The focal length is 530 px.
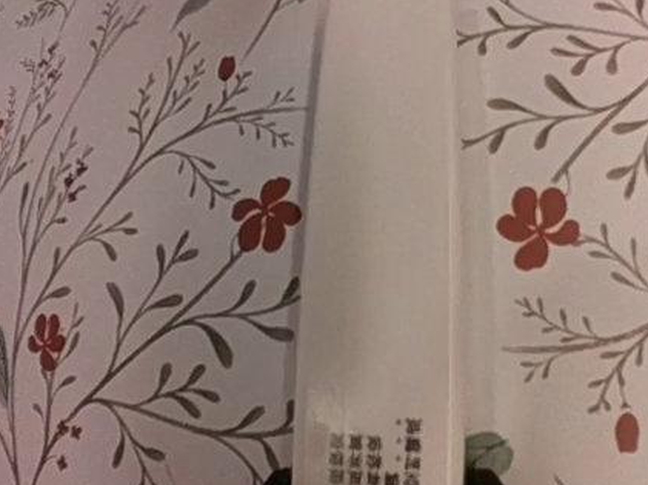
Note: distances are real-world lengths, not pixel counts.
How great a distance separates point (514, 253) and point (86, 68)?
0.146m

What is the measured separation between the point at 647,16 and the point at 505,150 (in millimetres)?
60

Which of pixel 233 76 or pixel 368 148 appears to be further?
pixel 233 76

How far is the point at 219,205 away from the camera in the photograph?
13.0cm

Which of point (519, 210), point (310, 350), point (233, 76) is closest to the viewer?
point (310, 350)

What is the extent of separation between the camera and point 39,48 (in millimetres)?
172

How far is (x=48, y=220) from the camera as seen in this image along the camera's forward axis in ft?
0.476

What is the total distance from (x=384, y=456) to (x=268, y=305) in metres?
0.050

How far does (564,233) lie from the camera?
10.6 cm

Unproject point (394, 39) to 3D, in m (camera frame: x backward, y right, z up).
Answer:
(-0.101, 0.014, 0.041)

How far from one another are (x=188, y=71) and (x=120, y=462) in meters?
0.109

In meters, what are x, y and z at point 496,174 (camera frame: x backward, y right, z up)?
(-0.113, 0.039, 0.015)

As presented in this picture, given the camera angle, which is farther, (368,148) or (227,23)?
(227,23)

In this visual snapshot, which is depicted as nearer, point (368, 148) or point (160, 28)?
point (368, 148)

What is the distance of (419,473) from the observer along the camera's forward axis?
7.6 cm

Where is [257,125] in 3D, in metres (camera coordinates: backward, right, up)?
(-0.134, -0.017, 0.030)

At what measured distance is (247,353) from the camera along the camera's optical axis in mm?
117

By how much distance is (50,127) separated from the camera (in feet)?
0.514

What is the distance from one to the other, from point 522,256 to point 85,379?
0.113 m

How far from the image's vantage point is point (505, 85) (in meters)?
0.119

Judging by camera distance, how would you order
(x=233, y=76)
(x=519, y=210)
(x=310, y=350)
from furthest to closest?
(x=233, y=76) > (x=519, y=210) > (x=310, y=350)

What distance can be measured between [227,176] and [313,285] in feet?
0.170

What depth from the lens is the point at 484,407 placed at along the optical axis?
100 mm
